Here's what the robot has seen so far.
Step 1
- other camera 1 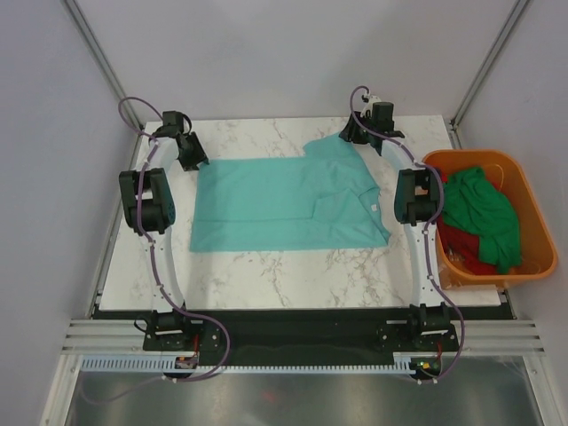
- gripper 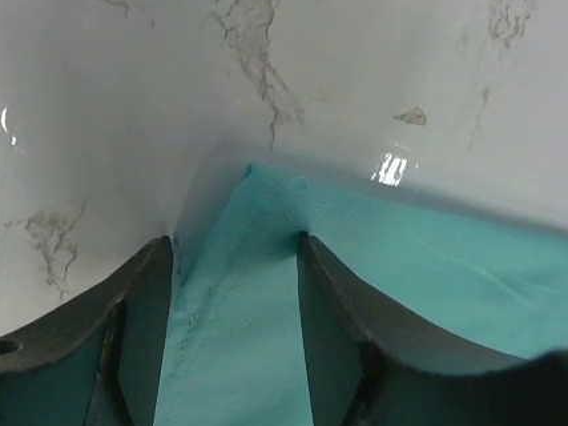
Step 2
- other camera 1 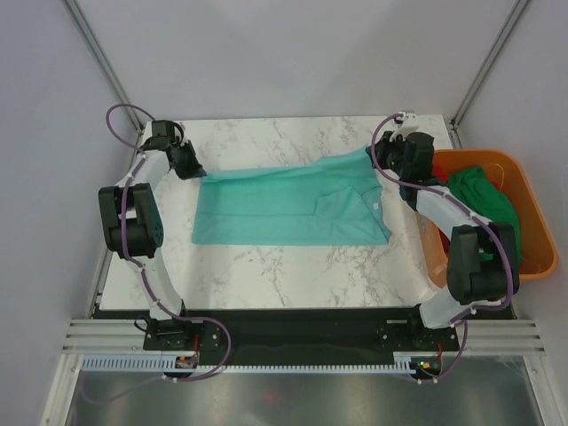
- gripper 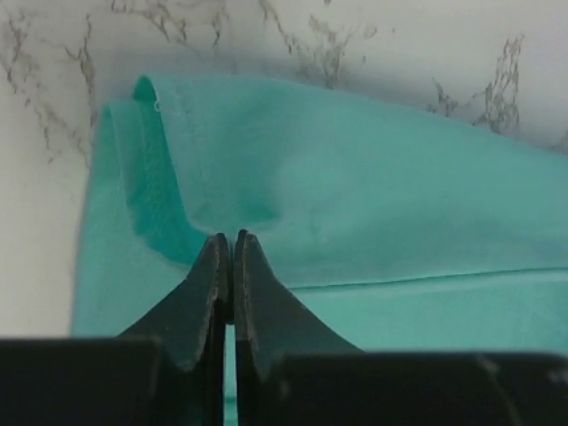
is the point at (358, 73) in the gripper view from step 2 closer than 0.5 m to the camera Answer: yes
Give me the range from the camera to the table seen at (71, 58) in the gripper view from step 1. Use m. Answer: about 0.12 m
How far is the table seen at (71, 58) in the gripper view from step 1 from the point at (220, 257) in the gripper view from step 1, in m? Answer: about 0.07 m
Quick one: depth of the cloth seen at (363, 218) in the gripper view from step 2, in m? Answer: about 0.19 m
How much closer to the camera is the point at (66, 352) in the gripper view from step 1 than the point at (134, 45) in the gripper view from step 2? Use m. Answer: 0.11 m
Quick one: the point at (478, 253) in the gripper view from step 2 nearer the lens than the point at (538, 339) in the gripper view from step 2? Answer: yes
